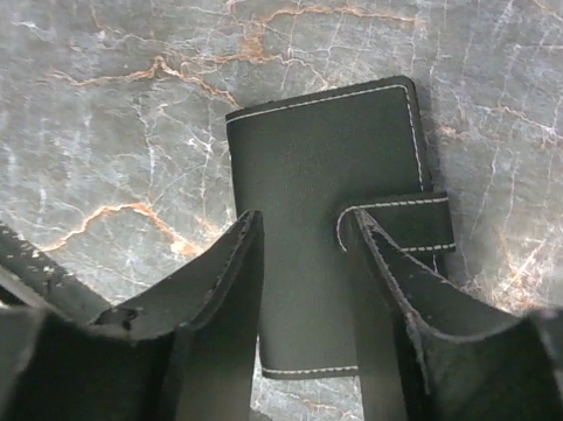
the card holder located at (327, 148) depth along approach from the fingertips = 40 millimeters
